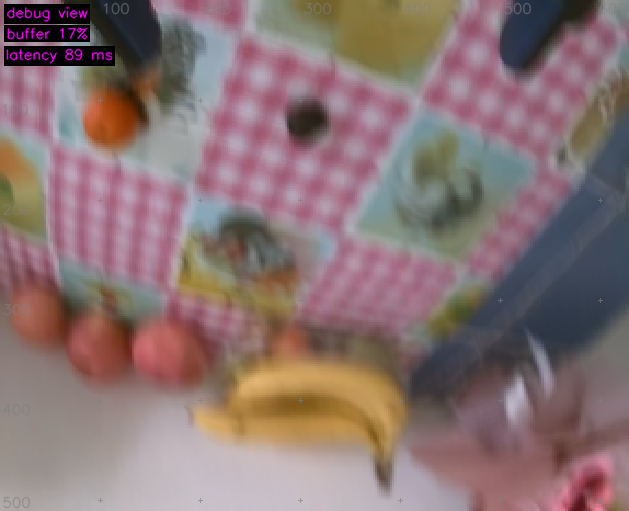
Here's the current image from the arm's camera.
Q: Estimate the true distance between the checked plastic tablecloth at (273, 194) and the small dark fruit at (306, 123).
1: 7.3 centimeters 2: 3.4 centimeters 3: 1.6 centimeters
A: 1
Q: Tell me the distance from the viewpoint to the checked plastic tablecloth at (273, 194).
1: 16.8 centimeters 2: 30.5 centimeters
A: 2
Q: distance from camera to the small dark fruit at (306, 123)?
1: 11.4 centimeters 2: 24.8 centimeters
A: 2
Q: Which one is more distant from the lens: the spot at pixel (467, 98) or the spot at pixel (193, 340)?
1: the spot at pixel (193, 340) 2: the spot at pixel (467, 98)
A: 1
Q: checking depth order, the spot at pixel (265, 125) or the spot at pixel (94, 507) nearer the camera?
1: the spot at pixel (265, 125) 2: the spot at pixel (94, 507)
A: 1
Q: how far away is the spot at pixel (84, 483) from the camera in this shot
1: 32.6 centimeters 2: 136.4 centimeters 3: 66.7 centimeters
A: 1
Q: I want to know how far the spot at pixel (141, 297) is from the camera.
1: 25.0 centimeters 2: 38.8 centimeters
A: 2
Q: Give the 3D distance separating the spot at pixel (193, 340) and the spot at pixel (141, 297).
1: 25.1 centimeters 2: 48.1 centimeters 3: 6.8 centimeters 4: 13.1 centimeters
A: 3
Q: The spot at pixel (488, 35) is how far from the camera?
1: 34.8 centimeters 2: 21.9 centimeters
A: 2
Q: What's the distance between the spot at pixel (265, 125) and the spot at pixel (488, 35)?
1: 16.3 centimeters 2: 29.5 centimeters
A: 1
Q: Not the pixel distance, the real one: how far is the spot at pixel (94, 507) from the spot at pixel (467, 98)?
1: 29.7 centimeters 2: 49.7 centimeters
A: 2
